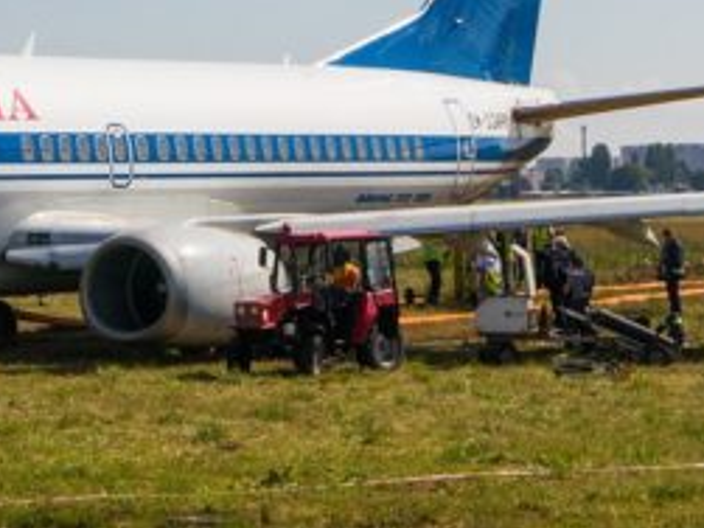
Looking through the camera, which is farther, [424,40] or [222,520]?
[424,40]

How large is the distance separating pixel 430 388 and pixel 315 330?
2514 mm

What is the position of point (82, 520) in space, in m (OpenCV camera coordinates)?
(-2.02, 1.93, 15.62)

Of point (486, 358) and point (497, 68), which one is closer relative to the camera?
point (486, 358)

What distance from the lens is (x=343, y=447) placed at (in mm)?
19710

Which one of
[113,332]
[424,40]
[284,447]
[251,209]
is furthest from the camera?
[424,40]

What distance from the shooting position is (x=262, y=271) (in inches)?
1128

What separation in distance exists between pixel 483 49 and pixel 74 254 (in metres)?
14.3

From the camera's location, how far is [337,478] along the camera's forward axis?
693 inches

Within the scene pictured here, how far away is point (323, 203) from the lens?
119 feet

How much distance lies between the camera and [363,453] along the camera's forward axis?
1928 cm

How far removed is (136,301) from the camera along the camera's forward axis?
3025cm

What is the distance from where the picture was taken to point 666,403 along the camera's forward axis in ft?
76.8

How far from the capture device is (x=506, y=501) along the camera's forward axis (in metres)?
16.4

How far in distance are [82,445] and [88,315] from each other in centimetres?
916

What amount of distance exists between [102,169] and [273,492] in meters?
15.3

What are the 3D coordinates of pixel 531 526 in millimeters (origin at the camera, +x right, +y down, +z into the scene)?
(1300, 1908, 15374)

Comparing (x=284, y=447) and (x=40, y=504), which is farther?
(x=284, y=447)

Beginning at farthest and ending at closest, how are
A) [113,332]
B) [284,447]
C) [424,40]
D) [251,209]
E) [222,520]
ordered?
[424,40]
[251,209]
[113,332]
[284,447]
[222,520]

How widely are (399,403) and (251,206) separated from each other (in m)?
11.2

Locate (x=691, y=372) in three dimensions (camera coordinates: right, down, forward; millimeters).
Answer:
(4326, 1374, 27077)

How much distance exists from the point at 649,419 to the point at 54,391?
743cm

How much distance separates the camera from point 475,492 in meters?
16.8
